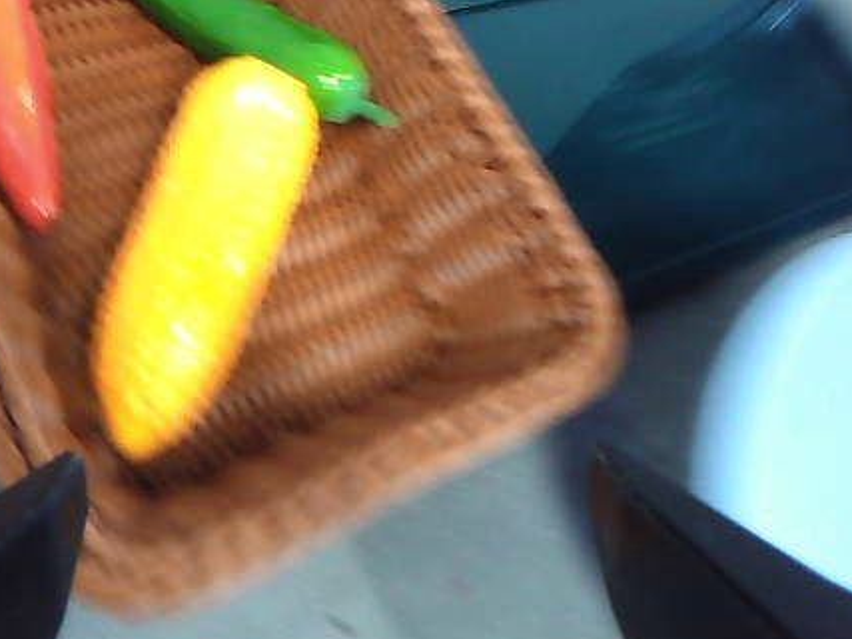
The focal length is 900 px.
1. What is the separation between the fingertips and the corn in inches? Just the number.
6.3
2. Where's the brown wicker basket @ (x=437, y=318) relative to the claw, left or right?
right
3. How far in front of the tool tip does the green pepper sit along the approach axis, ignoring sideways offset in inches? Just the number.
9.8
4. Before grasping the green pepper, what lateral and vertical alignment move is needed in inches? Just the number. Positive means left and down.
[2.1, -1.5]
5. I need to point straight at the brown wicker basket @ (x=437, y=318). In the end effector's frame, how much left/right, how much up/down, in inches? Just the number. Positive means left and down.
[-1.4, 2.8]
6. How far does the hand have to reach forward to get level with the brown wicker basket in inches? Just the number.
8.0
